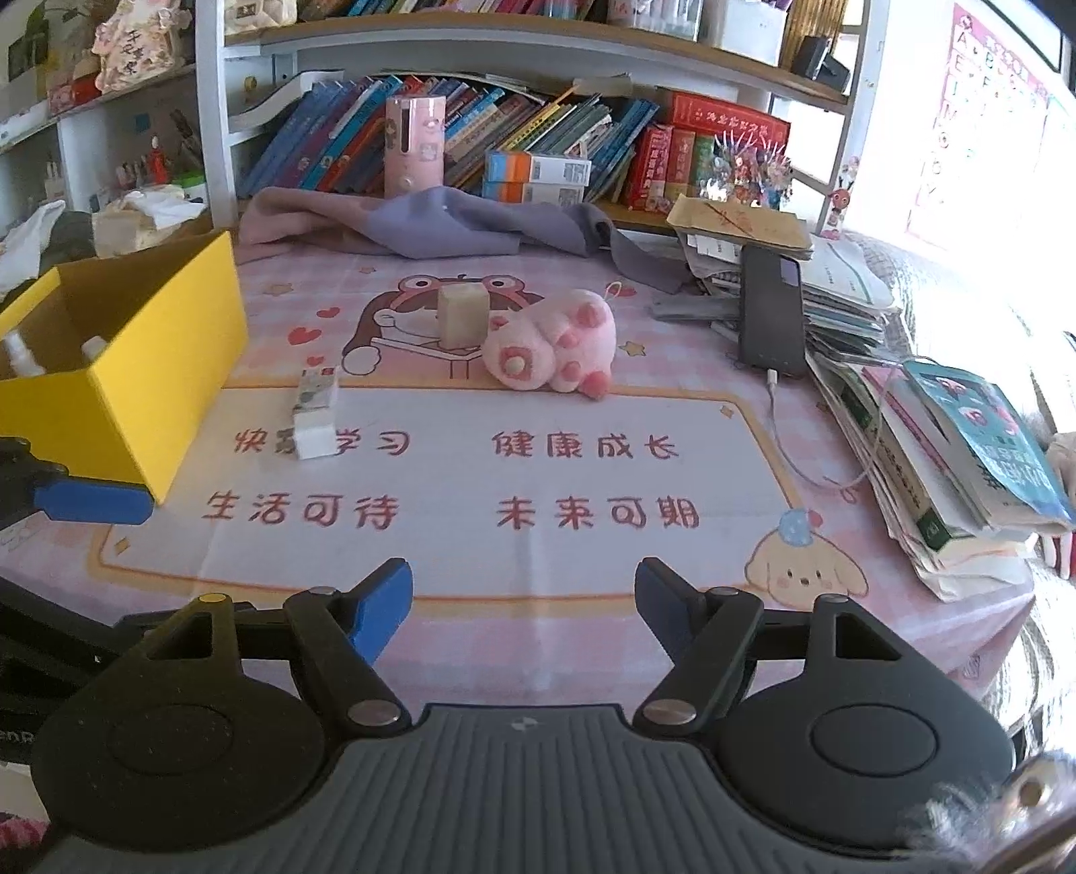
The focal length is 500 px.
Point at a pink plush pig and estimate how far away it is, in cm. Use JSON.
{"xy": [558, 341], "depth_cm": 37.4}
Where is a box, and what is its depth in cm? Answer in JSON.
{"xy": [121, 417], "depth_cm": 23.5}
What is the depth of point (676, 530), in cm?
31.6
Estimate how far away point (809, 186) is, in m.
0.642
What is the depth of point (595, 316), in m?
0.364
